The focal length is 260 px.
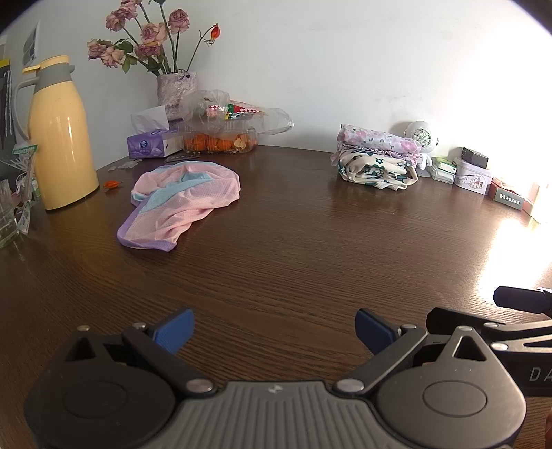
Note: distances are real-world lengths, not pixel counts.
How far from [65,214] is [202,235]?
31.3cm

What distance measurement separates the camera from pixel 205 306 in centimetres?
20.2

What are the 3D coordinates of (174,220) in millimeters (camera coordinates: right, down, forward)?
(-122, -33, 293)

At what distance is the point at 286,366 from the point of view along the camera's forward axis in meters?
0.157

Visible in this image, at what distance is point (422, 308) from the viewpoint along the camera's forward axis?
0.644ft

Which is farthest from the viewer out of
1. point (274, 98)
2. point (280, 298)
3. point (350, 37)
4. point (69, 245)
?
point (274, 98)

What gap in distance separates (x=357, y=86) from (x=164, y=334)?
68.5 cm

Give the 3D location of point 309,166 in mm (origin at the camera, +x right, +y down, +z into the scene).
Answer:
(72, -172, 523)

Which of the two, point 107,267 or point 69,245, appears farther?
point 69,245

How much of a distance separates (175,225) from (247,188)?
0.537 feet

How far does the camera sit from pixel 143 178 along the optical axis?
41.1 centimetres

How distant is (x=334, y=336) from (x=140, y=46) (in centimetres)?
76.6

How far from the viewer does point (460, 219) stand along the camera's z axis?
348mm

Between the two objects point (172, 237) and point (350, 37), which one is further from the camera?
point (350, 37)

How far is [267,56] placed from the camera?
0.566 metres

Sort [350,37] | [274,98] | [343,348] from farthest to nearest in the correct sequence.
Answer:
[274,98] → [350,37] → [343,348]

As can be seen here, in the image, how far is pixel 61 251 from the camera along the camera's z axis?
261mm

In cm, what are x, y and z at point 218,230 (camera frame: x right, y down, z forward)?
(-6.8, -2.1, 30.0)

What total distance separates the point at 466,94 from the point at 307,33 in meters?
0.447

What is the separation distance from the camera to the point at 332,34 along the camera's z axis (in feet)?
1.575

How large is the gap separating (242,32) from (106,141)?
798 millimetres

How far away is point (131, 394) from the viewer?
0.048 metres

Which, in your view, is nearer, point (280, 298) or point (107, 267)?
point (280, 298)
